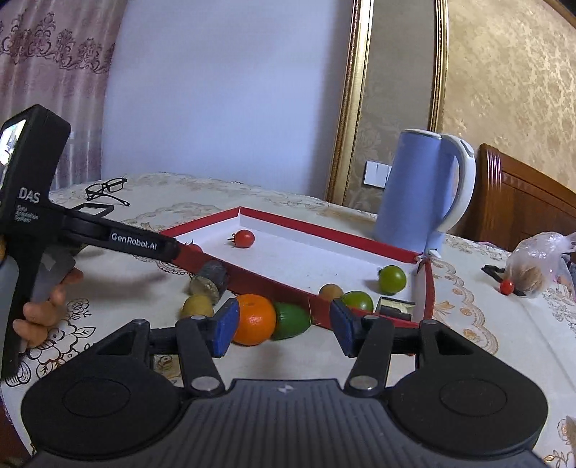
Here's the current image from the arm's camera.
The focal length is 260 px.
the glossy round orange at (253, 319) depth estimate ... 19.2 centimetres
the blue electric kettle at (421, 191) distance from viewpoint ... 42.2 centimetres
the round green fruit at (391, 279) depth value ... 29.2 centimetres
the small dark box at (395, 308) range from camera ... 22.1 centimetres
